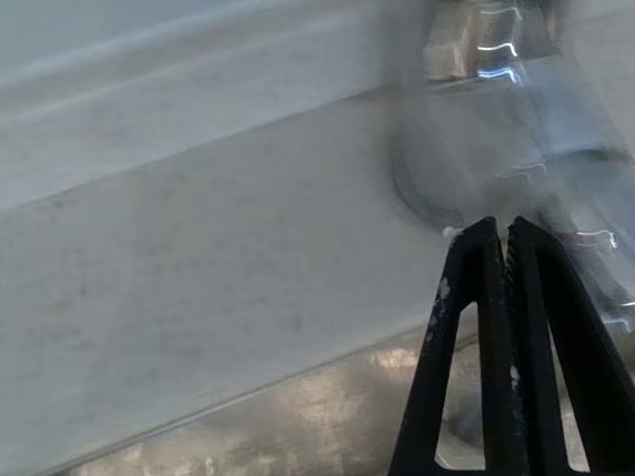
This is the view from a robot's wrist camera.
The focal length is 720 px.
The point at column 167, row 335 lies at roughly 0.253 metres from the camera.
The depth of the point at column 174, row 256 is 0.264 metres.
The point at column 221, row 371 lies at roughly 0.248 metres from the camera.
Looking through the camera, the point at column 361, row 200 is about 0.274 metres away.
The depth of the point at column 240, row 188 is 0.274 metres.
